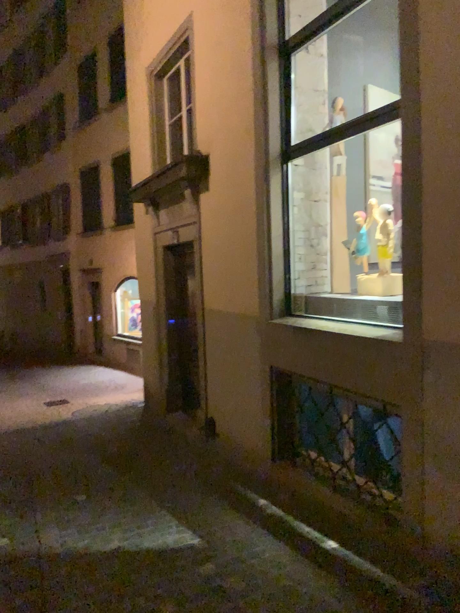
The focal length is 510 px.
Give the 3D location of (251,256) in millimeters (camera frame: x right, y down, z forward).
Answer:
(204, -393, 4602)

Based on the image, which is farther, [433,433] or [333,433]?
[333,433]

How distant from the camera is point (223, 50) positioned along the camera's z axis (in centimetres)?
455

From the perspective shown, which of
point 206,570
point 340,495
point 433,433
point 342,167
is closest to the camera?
point 433,433

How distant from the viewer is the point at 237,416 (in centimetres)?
498

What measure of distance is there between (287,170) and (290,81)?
2.34 ft

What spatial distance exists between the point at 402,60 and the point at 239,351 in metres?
2.86

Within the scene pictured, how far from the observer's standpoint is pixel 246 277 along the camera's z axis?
4664 mm

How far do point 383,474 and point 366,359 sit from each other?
0.88m

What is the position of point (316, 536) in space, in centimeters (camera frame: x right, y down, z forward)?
(56, 151, 325)

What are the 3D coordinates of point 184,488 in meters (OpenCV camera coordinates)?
(-0.37, 1.57, 4.25)

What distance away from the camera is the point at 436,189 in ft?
8.61

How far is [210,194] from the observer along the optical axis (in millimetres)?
4961

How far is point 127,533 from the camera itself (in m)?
3.47

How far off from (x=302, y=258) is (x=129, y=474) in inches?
99.2

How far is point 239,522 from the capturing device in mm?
3539

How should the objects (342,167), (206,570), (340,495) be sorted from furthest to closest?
(342,167)
(340,495)
(206,570)

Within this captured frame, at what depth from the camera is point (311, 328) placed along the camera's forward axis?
375 centimetres

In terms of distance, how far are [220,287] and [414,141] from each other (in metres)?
2.62

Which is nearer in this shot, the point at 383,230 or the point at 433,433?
the point at 433,433

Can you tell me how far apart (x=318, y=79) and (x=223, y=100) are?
2.89 feet

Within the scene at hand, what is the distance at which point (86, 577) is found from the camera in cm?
297

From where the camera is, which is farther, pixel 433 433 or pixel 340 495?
pixel 340 495
